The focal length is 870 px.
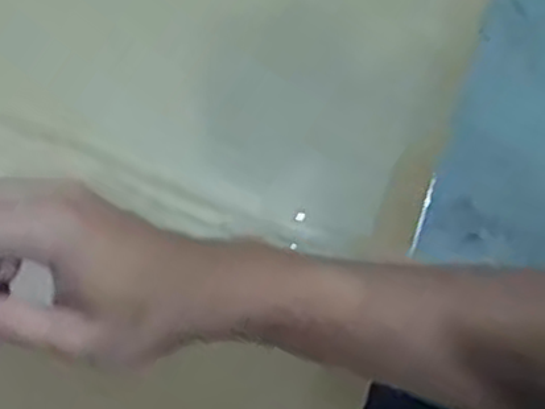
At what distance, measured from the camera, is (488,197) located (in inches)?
58.52

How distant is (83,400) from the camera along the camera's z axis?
45.4 cm

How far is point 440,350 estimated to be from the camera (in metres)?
0.421

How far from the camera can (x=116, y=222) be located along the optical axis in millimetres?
366

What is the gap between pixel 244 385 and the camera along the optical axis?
467 millimetres

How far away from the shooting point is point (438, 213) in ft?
4.836

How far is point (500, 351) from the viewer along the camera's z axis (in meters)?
0.425

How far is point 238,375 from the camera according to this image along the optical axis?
467 mm

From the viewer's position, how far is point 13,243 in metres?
0.347

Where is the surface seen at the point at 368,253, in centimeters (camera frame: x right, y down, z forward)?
(5.2, 2.9, 52.4)

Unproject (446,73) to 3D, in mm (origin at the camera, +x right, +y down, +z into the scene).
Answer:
(104, -82, 575)
